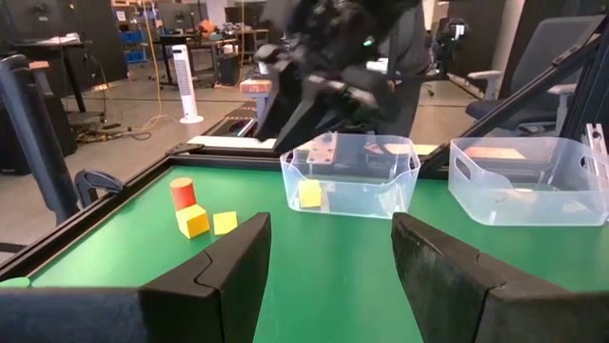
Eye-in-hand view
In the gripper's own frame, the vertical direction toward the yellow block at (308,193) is down.
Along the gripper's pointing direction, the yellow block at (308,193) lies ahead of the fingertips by 31.0 cm.
